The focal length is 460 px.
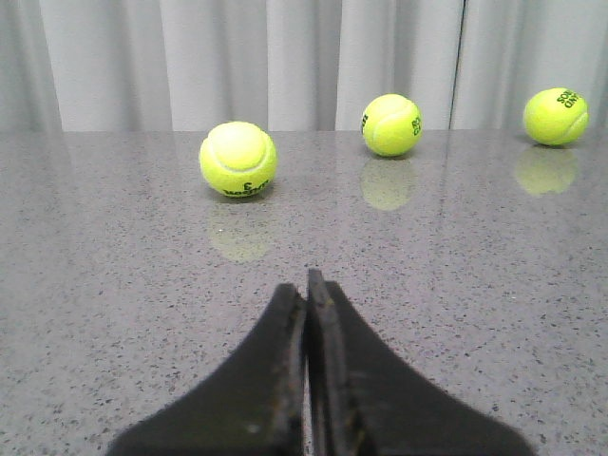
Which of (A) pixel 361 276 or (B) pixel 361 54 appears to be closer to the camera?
(A) pixel 361 276

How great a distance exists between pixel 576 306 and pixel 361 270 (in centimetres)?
12.2

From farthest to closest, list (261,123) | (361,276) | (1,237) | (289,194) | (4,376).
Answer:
(261,123) > (289,194) > (1,237) > (361,276) > (4,376)

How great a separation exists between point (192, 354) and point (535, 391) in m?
0.158

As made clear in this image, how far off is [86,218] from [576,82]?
61.7cm

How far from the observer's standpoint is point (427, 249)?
1.069 feet

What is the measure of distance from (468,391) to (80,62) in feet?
2.037

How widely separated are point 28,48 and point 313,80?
0.384 m

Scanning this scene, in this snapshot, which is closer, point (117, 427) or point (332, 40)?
point (117, 427)

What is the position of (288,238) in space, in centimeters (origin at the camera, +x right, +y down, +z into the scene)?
(-1.2, 2.4, 34.3)

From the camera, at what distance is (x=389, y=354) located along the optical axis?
0.083m

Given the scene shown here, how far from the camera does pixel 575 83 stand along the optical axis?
2.055 ft

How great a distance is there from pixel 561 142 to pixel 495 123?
12.2cm

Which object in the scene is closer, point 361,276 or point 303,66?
point 361,276

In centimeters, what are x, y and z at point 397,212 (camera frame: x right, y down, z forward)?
(7.7, 0.4, 38.7)

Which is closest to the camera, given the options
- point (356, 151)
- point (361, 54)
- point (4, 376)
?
point (4, 376)

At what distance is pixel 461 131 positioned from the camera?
636 millimetres

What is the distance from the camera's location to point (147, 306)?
0.267m

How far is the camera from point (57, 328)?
25.0 centimetres

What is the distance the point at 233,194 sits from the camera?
40.7 cm

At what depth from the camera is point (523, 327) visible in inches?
9.71

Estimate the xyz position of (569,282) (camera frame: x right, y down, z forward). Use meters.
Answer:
(0.161, 0.046, 0.286)

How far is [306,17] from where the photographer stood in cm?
59.8
